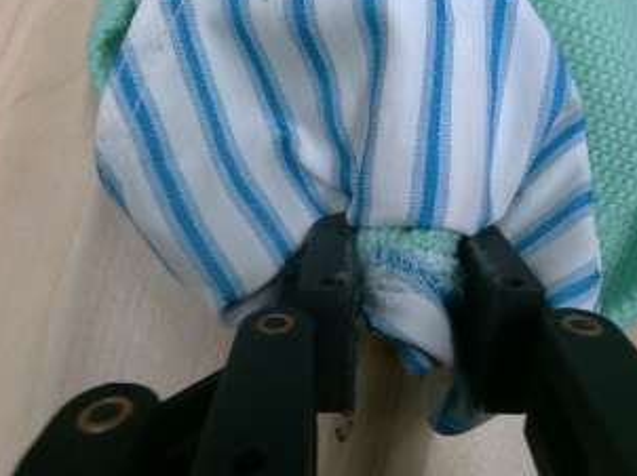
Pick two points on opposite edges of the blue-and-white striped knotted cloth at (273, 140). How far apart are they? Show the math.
Real span ≈ 8.8 cm
Edge pixels: (97, 143), (585, 137)
Span in pixels = √((585 − 97)² + (143 − 137)²) = 488 px
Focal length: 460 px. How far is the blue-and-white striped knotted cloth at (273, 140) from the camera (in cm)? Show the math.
Depth = focal length × real span ÷ span in pixels = 460 × 8.8 ÷ 488 = 8.3 cm
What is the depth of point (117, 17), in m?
0.094
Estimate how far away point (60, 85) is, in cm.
11.6
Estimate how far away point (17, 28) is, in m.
0.118
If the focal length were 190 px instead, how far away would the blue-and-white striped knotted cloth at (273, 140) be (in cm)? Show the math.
Depth = focal length × real span ÷ span in pixels = 190 × 8.8 ÷ 488 = 3.4 cm
